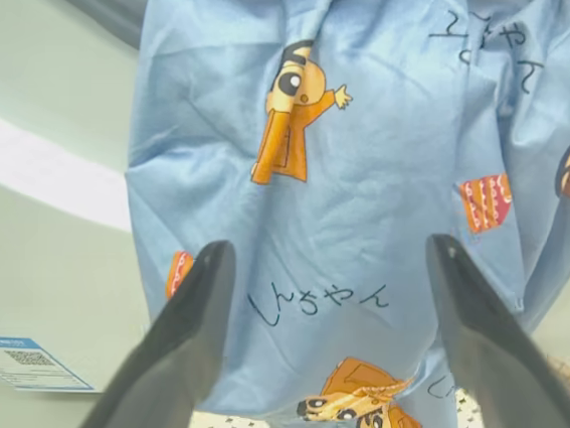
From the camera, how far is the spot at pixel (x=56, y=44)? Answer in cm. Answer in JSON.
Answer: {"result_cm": 19.8}
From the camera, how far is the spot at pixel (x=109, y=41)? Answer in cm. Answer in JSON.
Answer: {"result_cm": 19.7}
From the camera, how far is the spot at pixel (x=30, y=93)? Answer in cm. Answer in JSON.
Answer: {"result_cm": 21.2}
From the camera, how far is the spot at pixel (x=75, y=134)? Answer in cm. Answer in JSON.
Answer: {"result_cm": 22.2}
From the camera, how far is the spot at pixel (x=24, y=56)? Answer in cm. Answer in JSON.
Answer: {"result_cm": 20.1}
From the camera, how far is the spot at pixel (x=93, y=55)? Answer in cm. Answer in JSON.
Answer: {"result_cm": 20.1}
